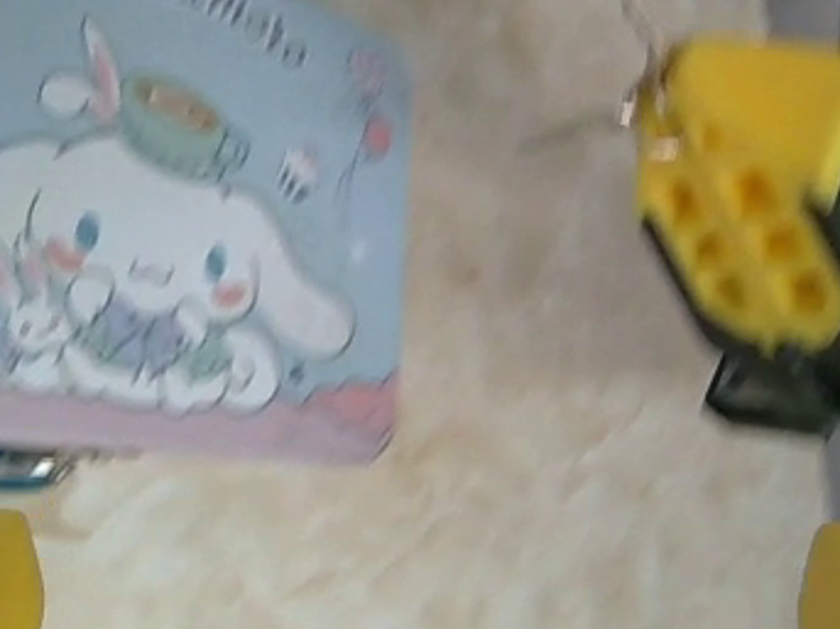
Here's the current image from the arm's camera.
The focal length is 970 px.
With the gripper as reference, the cartoon tin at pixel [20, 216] sits to the left.
In the pointing direction, the distance still to close between the jaws and the cartoon tin is 0.11 meters.
